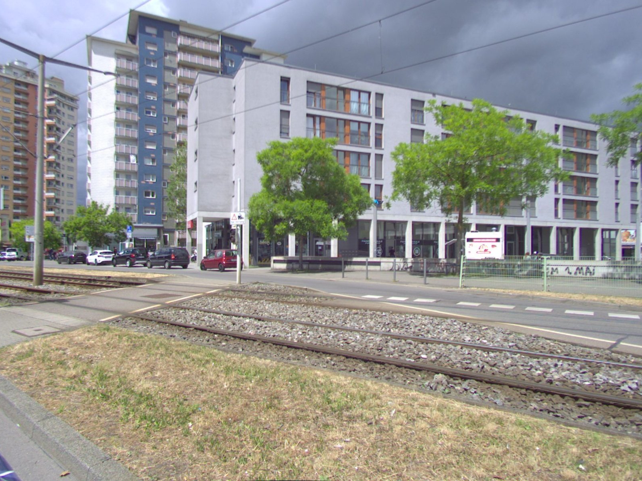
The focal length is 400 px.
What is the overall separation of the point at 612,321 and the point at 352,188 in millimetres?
17125

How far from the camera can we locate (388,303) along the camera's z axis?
9846 millimetres

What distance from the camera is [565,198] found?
4873 centimetres

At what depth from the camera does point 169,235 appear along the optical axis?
223 feet

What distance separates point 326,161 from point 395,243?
84.1 feet

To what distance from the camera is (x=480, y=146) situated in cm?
1562

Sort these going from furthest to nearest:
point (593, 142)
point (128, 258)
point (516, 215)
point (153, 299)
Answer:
point (593, 142) → point (516, 215) → point (128, 258) → point (153, 299)

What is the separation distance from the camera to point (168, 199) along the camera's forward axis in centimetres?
5756

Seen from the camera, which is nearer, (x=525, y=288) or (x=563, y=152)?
(x=525, y=288)

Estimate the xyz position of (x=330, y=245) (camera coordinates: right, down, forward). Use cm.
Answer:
(80, 41, 3551)

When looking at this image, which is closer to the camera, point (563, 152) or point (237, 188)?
point (563, 152)

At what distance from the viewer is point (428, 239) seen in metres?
43.2

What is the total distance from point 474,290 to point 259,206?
12.5m

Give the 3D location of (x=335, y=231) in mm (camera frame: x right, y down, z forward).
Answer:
(754, -456, 21810)

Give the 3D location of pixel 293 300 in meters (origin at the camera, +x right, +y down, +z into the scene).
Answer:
(-0.72, 1.51, 10.27)

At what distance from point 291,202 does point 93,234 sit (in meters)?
28.1

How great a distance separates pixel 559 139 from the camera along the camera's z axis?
732 inches

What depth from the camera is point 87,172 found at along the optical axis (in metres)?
66.8

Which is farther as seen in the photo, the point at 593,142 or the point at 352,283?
the point at 593,142

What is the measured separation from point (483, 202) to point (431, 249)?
2234 centimetres

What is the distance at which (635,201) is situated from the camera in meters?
54.5

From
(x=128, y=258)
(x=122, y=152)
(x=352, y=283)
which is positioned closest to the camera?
(x=352, y=283)

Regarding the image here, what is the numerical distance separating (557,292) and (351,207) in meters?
13.0
